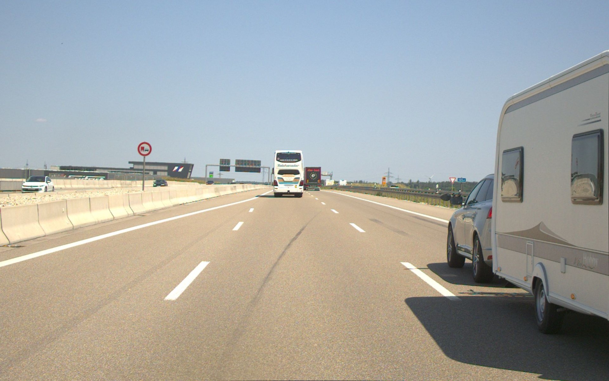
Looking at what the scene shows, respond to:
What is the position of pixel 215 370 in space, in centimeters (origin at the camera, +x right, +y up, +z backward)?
(-69, -144, -858)

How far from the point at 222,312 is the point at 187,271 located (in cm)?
535

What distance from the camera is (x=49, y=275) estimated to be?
16.4 m

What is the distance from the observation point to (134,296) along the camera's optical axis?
13842 mm

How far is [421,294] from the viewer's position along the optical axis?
1444 centimetres

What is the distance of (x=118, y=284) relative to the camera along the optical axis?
49.7 ft

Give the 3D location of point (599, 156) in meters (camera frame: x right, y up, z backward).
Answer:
(2.44, 0.24, -8.90)

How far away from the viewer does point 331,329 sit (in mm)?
10963

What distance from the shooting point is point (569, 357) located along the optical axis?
9.37 metres

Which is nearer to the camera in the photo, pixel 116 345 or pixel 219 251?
pixel 116 345

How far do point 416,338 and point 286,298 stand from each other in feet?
11.2

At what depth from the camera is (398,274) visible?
682 inches

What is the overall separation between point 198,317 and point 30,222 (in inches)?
577

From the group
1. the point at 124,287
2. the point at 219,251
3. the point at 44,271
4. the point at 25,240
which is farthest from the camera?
the point at 25,240

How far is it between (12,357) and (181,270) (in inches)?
331

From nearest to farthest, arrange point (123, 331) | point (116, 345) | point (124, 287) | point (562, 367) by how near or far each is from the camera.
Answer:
point (562, 367), point (116, 345), point (123, 331), point (124, 287)

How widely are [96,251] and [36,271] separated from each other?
4544 millimetres

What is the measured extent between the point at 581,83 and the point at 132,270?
9560 millimetres

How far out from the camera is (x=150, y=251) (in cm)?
2175

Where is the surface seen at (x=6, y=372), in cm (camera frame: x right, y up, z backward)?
(-228, -142, -836)

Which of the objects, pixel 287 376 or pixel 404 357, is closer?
pixel 287 376

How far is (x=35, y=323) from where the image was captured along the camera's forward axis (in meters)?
11.1

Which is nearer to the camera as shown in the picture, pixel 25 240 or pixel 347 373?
pixel 347 373
